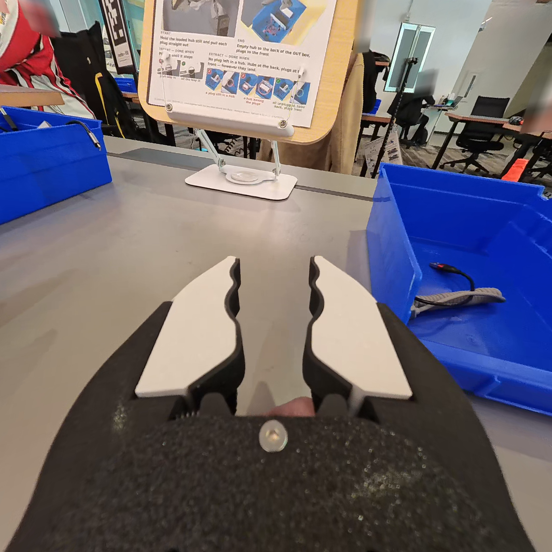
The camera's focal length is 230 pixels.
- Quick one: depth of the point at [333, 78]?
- 353 millimetres
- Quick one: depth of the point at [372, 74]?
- 1533 millimetres
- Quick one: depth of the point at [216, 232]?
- 347 millimetres
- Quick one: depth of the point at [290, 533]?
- 38 millimetres
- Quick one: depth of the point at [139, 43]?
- 4767 millimetres
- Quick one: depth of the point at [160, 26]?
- 375 millimetres
